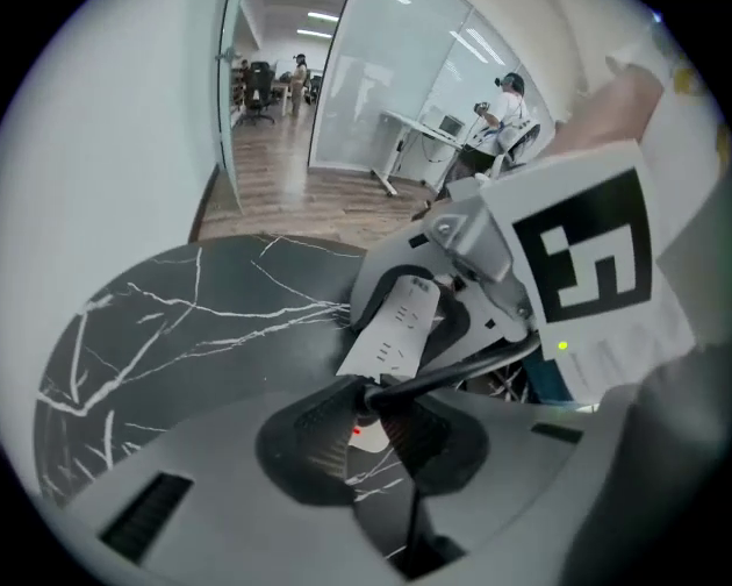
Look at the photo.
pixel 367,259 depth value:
11.8cm
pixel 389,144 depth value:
168.6cm
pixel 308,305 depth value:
16.4cm
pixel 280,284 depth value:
16.5cm
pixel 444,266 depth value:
9.8cm
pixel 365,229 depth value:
135.5cm
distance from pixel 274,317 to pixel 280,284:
3.7cm
